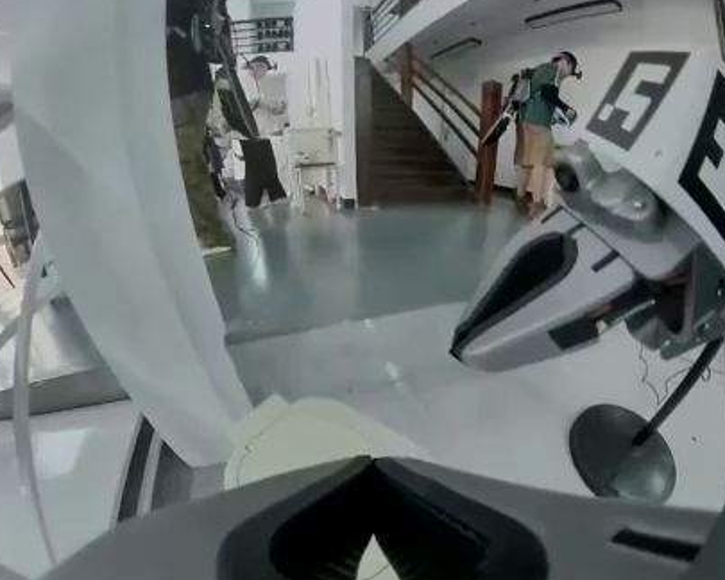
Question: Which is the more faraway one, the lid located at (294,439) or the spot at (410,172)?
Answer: The spot at (410,172).

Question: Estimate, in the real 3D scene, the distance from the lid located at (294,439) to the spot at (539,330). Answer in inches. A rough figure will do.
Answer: ~13 in.

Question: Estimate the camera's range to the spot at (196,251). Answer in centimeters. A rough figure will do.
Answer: ~61 cm.

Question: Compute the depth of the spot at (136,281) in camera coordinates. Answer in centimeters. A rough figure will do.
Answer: ~40 cm.

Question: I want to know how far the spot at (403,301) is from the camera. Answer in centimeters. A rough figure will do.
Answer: ~88 cm.

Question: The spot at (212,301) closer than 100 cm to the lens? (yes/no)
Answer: Yes.

